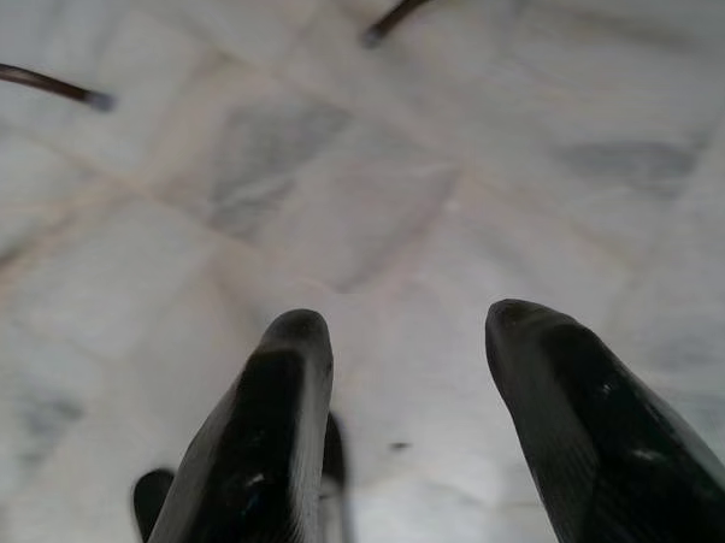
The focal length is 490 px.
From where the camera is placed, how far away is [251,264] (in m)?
0.677

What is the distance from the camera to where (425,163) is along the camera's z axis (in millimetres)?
717

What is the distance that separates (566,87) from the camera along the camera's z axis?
766mm

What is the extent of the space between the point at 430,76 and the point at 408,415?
51.3cm

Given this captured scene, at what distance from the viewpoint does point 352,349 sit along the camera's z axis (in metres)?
0.635

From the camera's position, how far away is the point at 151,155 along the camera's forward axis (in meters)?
0.755

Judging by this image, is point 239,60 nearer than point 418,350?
No

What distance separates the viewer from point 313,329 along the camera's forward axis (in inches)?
3.88

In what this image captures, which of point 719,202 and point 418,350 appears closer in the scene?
point 418,350

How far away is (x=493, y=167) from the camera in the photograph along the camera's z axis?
72.4 cm

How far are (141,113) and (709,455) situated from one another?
2.818 ft

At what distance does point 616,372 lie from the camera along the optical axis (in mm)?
67

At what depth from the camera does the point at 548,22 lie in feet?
2.566

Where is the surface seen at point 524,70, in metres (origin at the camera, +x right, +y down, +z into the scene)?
(0.258, -0.320, 0.767)

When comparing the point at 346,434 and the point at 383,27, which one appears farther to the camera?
the point at 383,27

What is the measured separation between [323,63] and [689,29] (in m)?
0.600

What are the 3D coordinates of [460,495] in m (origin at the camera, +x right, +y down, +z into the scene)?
(0.117, 0.268, 0.578)

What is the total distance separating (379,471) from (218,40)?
0.705 m

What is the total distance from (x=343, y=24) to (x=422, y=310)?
487 millimetres

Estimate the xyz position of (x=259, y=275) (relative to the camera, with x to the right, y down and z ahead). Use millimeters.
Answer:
(-143, 5, 670)

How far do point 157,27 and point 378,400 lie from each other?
2.292 feet
